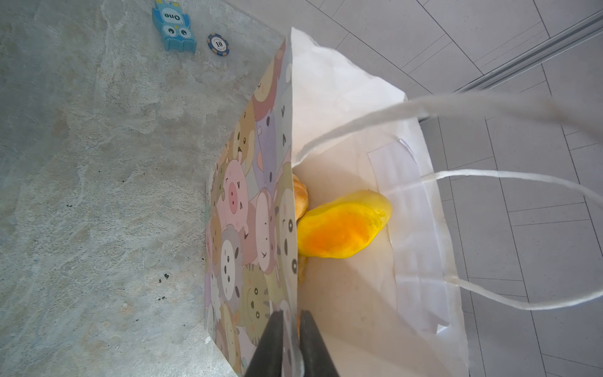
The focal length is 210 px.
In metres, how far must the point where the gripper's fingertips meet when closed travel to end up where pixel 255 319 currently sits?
0.067

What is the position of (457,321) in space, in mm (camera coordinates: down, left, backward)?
(97, -135, -176)

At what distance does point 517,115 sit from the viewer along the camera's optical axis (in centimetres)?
65.3

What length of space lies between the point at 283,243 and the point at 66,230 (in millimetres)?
287

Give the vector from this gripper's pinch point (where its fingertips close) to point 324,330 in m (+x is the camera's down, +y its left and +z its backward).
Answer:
(0.080, -0.031, -0.130)

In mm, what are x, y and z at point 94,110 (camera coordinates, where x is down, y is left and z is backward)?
(-104, 259, -273)

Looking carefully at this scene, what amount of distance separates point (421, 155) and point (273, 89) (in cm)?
15.3

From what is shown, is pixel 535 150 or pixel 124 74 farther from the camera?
pixel 535 150

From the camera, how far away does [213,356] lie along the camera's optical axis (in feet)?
0.960

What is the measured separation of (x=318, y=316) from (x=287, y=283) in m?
0.167

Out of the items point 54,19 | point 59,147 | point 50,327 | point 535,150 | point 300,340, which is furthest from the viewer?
point 535,150

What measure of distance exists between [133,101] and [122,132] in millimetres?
46

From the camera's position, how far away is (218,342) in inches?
9.22

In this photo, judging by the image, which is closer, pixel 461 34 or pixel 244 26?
pixel 244 26

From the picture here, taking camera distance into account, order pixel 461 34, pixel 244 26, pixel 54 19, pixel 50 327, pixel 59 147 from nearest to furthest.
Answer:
pixel 50 327
pixel 59 147
pixel 54 19
pixel 244 26
pixel 461 34

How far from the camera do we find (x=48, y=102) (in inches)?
9.88

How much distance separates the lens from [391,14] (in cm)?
50.6

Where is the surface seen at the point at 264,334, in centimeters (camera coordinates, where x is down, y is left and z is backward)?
(4.7, 1.1, -7.8)

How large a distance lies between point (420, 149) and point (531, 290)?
68.6 cm

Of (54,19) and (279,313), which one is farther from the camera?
(54,19)

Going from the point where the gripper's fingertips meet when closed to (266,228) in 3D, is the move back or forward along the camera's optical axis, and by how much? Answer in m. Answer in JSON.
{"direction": "forward", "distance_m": 0.043}

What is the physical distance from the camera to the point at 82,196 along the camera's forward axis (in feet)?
0.825

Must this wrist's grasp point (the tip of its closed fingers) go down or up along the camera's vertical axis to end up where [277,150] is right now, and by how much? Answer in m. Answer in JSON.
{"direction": "up", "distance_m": 0.076}

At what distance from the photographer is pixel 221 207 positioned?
0.803 feet

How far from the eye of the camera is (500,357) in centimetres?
59.2

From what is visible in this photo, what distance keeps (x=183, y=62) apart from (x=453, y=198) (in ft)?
2.901

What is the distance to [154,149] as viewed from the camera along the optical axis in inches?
11.86
